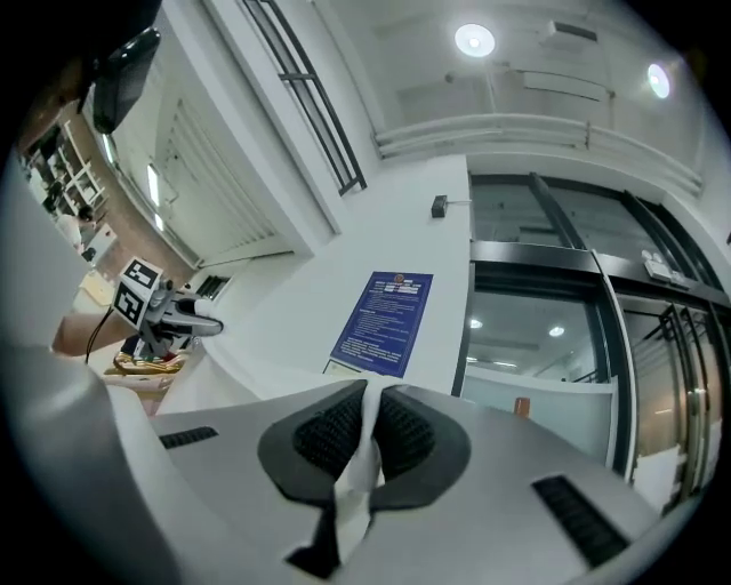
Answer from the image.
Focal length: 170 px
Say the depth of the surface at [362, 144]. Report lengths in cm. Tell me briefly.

The range from the camera to the surface at [362, 144] is 205.4 centimeters.

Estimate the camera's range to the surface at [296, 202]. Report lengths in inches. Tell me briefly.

The surface at [296, 202] sits 41.9 inches from the camera.

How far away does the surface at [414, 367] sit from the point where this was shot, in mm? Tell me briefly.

The depth of the surface at [414, 367] is 511 millimeters.

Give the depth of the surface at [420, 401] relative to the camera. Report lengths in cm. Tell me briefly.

The distance from the camera to the surface at [420, 401] is 7.9 centimeters.

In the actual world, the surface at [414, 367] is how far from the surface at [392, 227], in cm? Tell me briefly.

Measured point to point, the surface at [414, 367] and the surface at [392, 227] are 88.5 centimeters apart.

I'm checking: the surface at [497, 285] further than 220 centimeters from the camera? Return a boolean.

False

